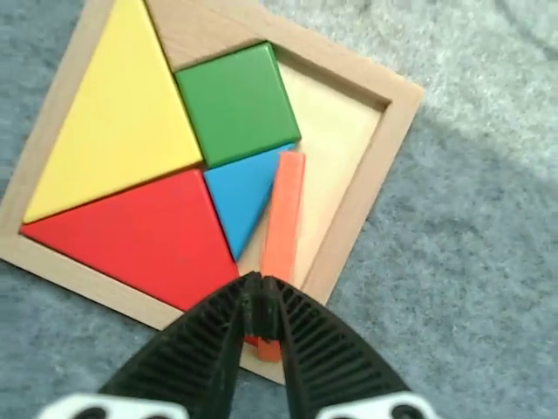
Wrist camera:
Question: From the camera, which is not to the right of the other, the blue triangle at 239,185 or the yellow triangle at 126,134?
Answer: the yellow triangle

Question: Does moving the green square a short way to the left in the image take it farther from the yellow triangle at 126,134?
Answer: no

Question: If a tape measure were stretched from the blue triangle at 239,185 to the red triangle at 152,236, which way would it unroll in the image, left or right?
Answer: left

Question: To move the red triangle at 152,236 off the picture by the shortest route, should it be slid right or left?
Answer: left

